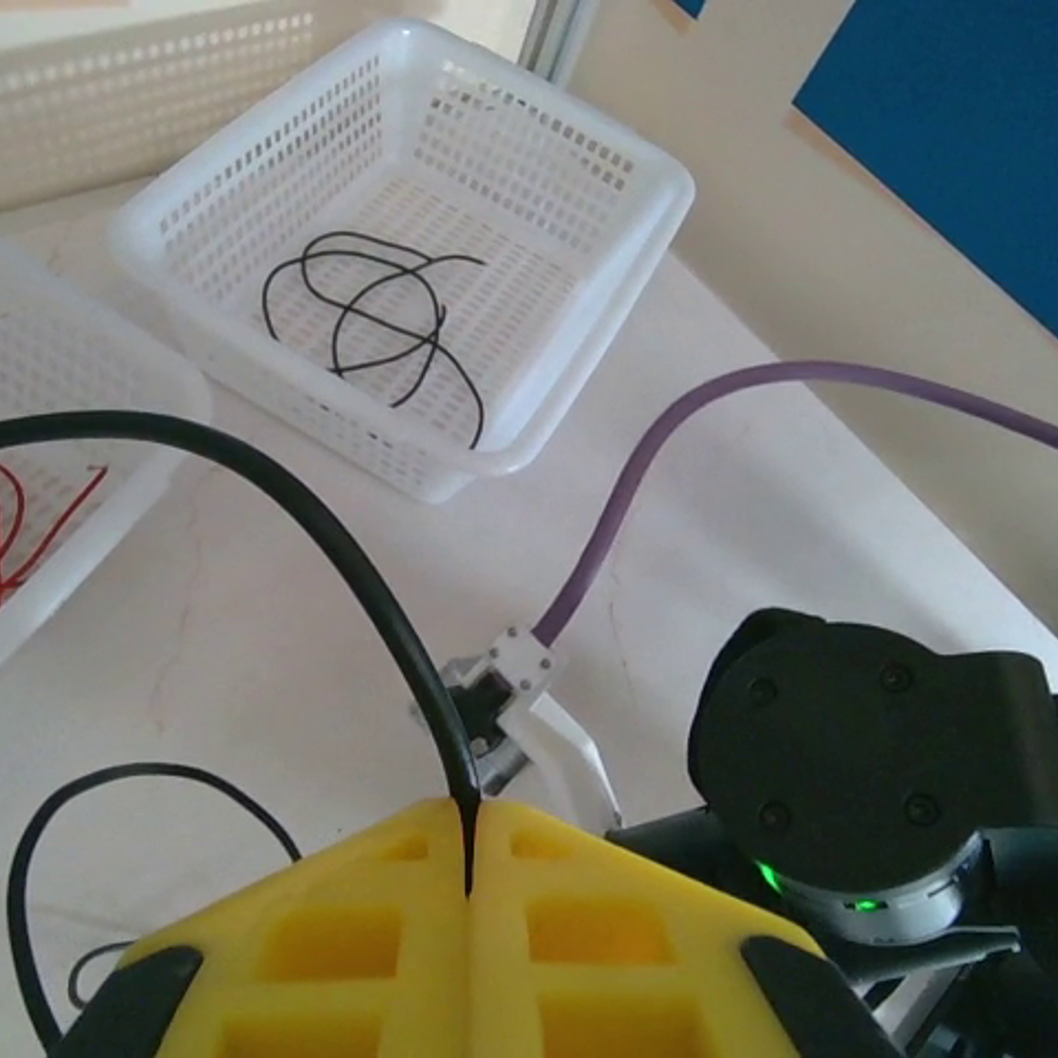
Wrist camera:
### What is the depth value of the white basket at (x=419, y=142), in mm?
around 689 millimeters

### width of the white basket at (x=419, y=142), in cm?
around 26.7 centimeters

